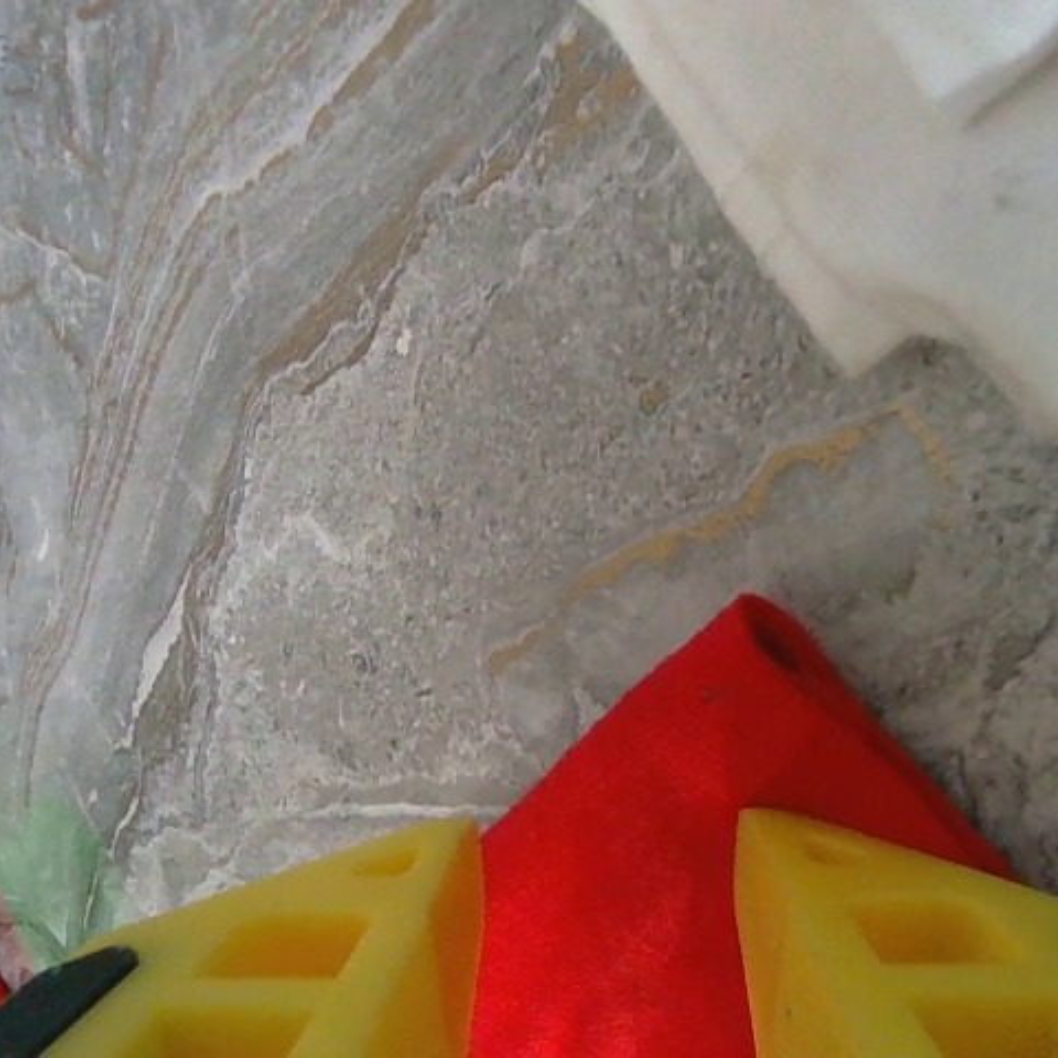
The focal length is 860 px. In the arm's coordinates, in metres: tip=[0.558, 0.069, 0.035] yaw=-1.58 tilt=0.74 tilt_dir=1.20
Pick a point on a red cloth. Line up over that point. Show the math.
Red cloth: pixel (609, 959)
Where the gripper would land: (642, 833)
Gap right in the picture ≈ -0.006 m
Gap up in the picture ≈ -0.020 m
Picture right, in the arm's axes = (cos(yaw), sin(yaw)) = (cos(-1.58), sin(-1.58)) = (-0.009, -1.000)
Picture up, in the arm's axes = (-sin(yaw), cos(yaw)) = (1.000, -0.009)
Move = gap right × picture right + gap up × picture up = -0.006 × (-0.009, -1.000) + (-0.020) × (1.000, -0.009) = (-0.020, 0.006) m
Goal = tip + move = (0.558, 0.069) + (-0.020, 0.006) = (0.538, 0.075) m
Distance to move = √((-0.020)² + 0.006²) = 0.021 m
Already lined up (within 0.02 m)? 0.021 ≥ 0.02, so no
